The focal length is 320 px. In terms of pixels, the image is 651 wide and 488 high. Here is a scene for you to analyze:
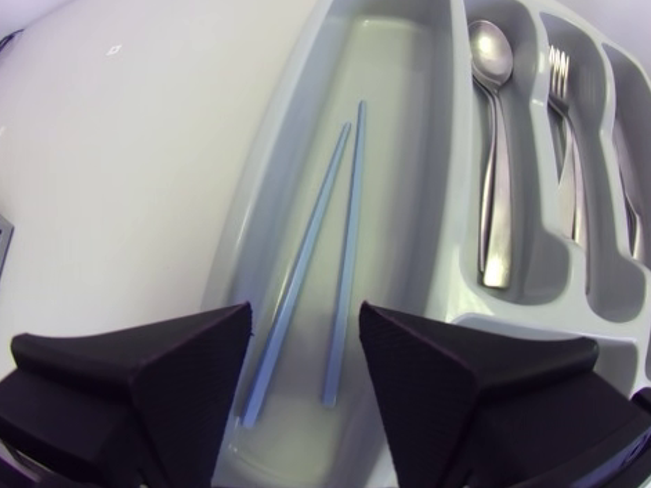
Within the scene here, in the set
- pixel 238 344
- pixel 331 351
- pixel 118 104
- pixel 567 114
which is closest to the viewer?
pixel 238 344

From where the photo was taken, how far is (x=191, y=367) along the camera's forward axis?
0.07 m

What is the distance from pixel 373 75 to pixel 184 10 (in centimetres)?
24.3

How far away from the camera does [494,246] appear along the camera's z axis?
0.15 m

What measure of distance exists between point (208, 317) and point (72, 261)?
16.1 cm

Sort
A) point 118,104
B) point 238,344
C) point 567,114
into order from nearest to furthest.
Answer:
point 238,344 < point 567,114 < point 118,104

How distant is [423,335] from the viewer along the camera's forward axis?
79 mm

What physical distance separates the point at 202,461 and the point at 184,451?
0.02m

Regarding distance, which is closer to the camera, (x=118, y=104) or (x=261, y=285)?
(x=261, y=285)

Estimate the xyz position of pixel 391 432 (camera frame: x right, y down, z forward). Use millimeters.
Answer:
(23, 64, 92)

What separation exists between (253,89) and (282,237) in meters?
0.12

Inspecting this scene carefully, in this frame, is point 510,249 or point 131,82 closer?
point 510,249

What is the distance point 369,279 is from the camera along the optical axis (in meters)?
0.16

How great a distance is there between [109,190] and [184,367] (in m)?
0.18

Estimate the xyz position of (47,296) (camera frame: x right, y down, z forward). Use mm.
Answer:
(-208, 43, 166)

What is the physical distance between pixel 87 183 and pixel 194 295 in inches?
5.44

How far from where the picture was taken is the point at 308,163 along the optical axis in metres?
0.17

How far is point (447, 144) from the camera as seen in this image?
0.418 ft

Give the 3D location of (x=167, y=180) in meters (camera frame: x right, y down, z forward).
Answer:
(-0.102, -0.041, 0.184)

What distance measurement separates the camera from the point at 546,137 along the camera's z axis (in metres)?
0.15

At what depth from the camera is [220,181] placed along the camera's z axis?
0.18 m

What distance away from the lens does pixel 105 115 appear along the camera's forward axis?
0.691 ft
